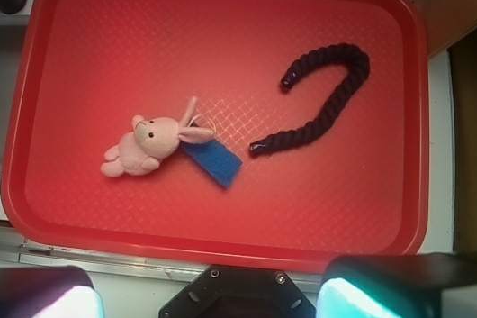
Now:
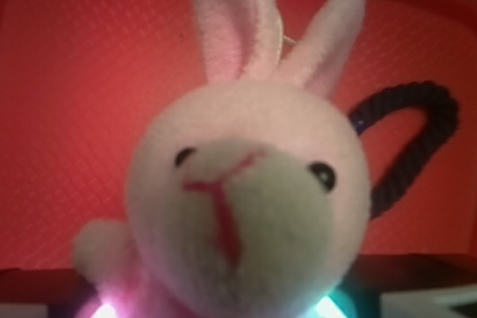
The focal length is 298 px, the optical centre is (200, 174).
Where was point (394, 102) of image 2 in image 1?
[317, 59]
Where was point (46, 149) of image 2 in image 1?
[80, 111]
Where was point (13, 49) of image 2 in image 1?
[58, 49]
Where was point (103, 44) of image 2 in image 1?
[117, 42]
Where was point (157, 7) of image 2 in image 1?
[152, 16]
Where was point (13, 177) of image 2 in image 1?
[58, 131]
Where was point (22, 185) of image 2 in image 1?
[64, 136]
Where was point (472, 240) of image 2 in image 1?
[405, 160]
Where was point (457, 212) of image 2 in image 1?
[386, 138]
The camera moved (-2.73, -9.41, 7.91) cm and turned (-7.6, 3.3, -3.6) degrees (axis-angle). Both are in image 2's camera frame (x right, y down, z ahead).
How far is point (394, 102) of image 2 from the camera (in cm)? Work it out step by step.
Match in image 1: (317, 59)
Lens distortion: too large to triangulate
Depth ≈ 19.9 cm
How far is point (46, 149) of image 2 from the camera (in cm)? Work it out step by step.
Match in image 1: (80, 111)
Lens distortion: small
Corrected for the turn = (80, 111) rotated by (7.6, -3.3, 3.6) degrees = (60, 57)
Parallax in y = 57 − 149 = -92 px
Pixels from centre = 57 − 174 = -117 px
Depth = (focal length × move down − pixels from centre × move ahead) / parallax = (298 × (-9.41) − (-117) × 7.91) / (-92) = (-2804.18 − (-925.47)) / (-92) = -1878.71 / (-92) = 20.4 cm
